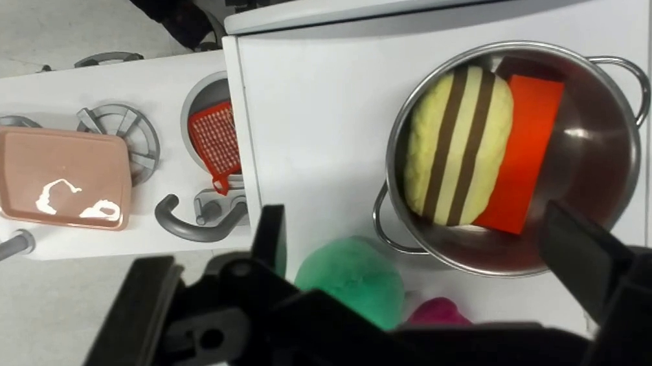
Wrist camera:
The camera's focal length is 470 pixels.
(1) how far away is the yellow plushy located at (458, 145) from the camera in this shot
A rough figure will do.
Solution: Approximately 0.25 m.
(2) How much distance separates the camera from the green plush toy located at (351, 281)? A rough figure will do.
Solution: Approximately 0.27 m.
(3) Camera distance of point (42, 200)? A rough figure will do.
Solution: Approximately 0.74 m.
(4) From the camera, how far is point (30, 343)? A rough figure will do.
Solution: Approximately 1.43 m.
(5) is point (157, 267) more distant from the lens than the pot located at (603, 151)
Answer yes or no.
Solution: No.
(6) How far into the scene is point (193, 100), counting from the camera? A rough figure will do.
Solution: Approximately 0.71 m.
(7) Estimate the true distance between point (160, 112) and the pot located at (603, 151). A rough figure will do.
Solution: Approximately 0.62 m.
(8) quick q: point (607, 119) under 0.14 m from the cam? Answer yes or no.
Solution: No.
